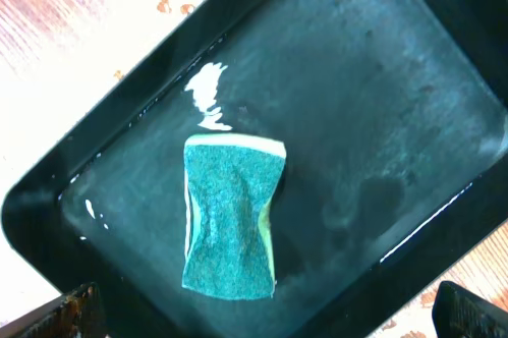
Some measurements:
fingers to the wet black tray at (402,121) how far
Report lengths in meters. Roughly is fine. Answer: 0.16 meters
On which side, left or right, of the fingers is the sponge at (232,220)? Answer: left
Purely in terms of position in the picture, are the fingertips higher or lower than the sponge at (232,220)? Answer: lower
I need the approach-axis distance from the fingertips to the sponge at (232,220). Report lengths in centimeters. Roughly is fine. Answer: 8 centimeters
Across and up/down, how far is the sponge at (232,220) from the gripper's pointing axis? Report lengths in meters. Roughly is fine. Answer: 0.02 meters to the left, 0.02 meters down
